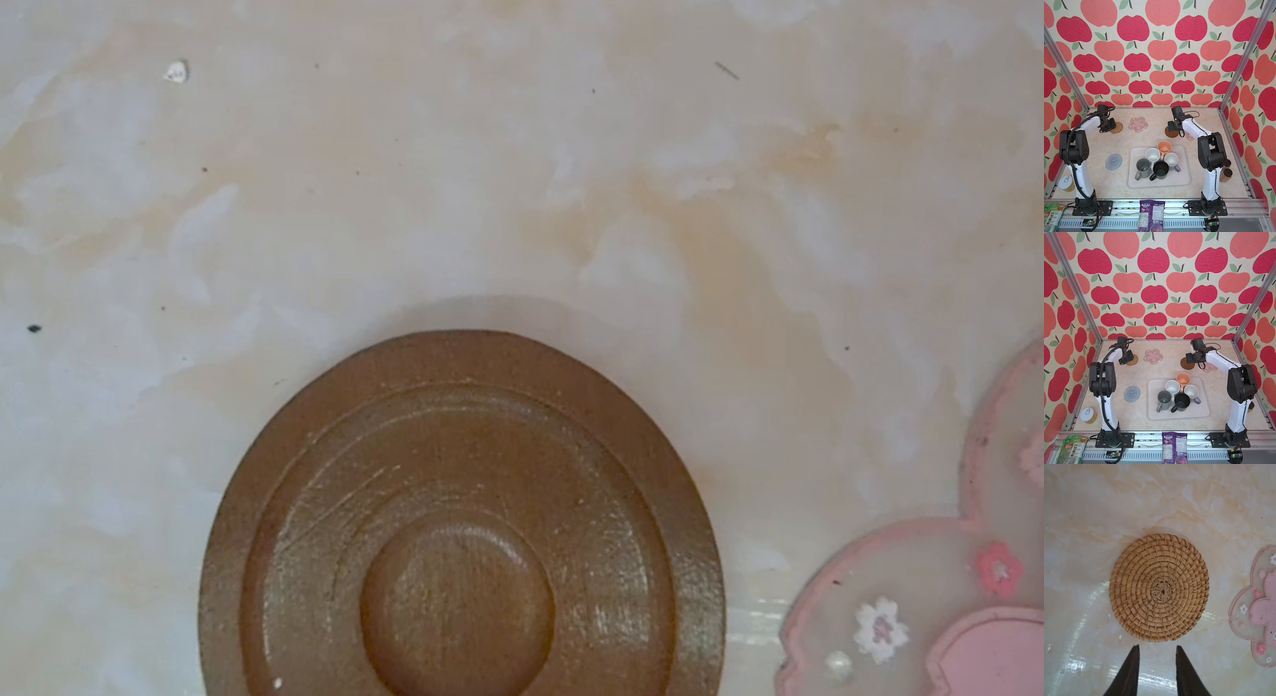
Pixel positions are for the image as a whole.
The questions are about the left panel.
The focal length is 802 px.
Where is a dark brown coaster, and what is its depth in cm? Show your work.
Position in the image: (456, 611)
Edge pixels: (199, 618), (724, 618)
Apparent span = 724 - 199 = 525 px
Real span: about 10.8 cm
Distance = focal length * real span / apparent span = 802 * 10.8 / 525 = 16.5 cm
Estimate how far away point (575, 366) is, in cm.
16.7
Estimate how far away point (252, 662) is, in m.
0.17
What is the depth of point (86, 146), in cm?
18.4
